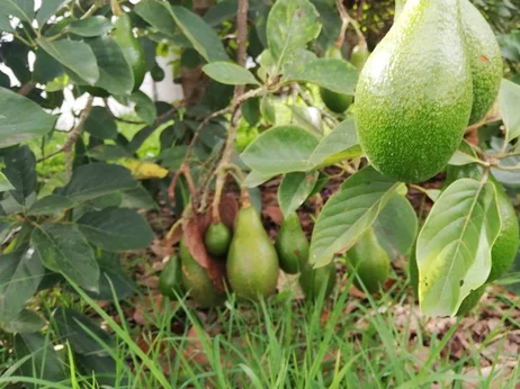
Query: How far are the small avocado at (251, 258) and the green leaf at (456, 245) from each other (cm)?
Result: 46.3
Query: How far are pixel (454, 273) and the large green avocado at (418, 86) from each other (cm)?
Result: 17.1
Query: How far are pixel (426, 156) and pixel (117, 87) from each other (cm)?
Result: 49.2
Query: Tell me the distance from the viewpoint to the large green avocado at (418, 86). Answer in cm.
Result: 67.1
